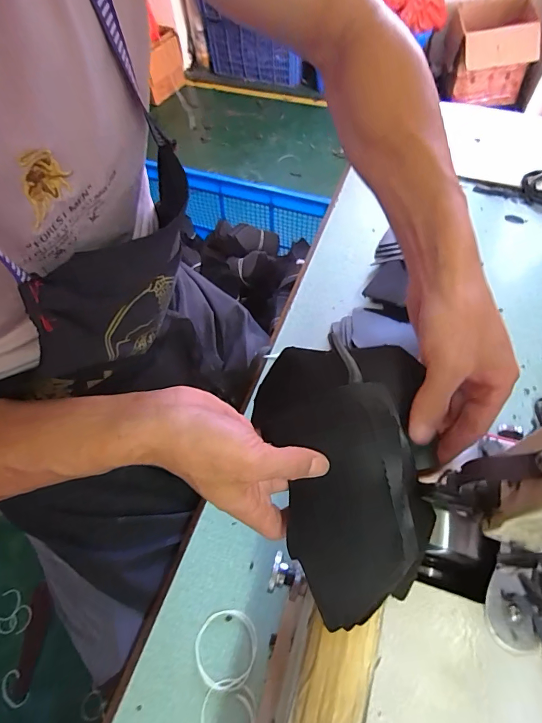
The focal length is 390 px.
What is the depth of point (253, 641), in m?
0.362
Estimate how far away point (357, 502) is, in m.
0.266
